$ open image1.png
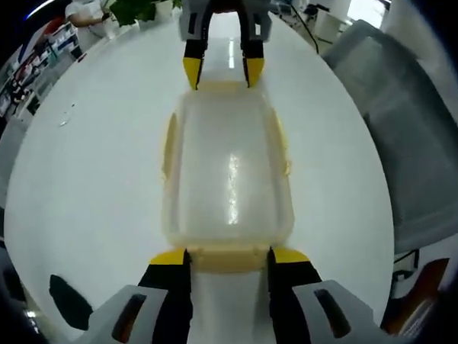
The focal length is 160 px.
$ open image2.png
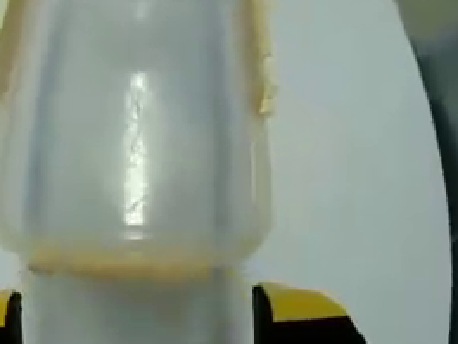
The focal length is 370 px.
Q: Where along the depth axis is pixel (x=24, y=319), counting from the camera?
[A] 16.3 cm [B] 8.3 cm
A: A
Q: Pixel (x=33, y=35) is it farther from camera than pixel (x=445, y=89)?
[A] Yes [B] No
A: B
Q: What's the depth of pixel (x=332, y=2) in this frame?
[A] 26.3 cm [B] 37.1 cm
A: A
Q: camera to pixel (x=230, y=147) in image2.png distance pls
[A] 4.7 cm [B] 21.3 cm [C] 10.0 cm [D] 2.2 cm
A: B
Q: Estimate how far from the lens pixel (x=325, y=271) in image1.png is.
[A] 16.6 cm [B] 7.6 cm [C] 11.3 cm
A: C
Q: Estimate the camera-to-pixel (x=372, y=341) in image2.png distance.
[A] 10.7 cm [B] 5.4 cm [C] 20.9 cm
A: C
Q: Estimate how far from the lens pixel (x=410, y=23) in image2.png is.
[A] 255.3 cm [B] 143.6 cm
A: B
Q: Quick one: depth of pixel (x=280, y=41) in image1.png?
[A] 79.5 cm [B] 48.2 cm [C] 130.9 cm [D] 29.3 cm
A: D
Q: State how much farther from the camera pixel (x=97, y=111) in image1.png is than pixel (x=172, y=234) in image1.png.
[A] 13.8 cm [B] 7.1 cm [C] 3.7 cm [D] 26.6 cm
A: B
